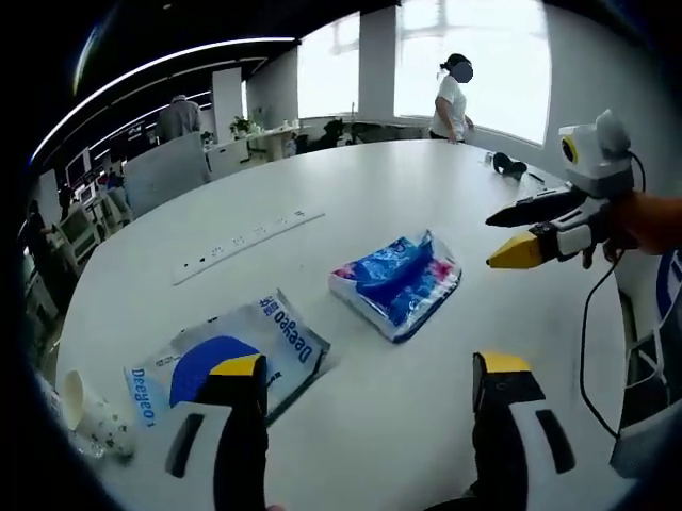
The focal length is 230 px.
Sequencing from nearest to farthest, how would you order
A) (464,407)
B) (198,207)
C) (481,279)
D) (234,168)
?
(464,407)
(481,279)
(198,207)
(234,168)

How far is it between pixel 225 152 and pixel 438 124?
2402 millimetres

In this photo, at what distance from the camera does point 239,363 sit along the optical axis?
0.09 m

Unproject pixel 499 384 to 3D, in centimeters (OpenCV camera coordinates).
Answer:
(5.8, 5.2, 7.2)

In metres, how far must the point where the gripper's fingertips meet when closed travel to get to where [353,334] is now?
0.09

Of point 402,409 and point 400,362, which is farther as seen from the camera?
point 400,362

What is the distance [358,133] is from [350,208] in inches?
97.97

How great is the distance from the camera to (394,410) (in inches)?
5.84

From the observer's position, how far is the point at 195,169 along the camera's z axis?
2.603ft

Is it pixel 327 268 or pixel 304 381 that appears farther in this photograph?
pixel 327 268

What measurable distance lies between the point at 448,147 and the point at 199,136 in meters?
1.37

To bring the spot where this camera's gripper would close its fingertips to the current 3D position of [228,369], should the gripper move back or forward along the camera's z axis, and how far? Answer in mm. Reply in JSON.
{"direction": "back", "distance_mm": 39}

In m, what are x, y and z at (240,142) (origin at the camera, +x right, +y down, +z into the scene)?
(-1.579, -1.564, 2.311)

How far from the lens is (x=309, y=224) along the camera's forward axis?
37.9 centimetres

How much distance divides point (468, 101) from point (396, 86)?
2.927ft

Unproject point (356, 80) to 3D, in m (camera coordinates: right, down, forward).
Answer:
(-0.077, -2.523, 2.372)

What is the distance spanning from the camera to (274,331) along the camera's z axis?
19.5 cm

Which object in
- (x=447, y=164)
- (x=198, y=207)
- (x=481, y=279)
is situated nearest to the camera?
(x=481, y=279)

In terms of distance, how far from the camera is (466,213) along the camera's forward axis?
421 millimetres

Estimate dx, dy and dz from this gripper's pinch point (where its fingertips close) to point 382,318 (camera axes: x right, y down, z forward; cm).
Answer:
(2.1, 0.1, 7.7)

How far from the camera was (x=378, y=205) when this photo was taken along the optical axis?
0.43m

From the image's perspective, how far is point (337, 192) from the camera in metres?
0.50

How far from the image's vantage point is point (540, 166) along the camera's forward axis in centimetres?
136.8

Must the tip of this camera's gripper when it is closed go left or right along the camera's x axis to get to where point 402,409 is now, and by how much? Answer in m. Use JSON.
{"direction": "right", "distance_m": 0.034}

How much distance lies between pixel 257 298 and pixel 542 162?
86.70 inches

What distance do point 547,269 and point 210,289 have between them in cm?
50.9

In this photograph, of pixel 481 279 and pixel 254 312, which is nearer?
pixel 254 312
